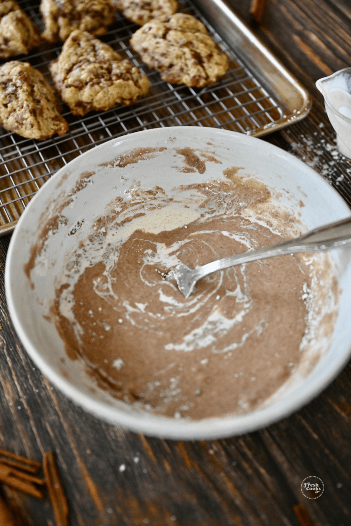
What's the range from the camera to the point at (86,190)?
about 39.0 cm
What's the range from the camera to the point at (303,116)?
about 45.0 cm
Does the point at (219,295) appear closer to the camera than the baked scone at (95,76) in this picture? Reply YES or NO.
YES
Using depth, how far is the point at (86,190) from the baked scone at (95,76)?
about 12.9 cm
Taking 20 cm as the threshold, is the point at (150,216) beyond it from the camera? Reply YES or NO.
YES
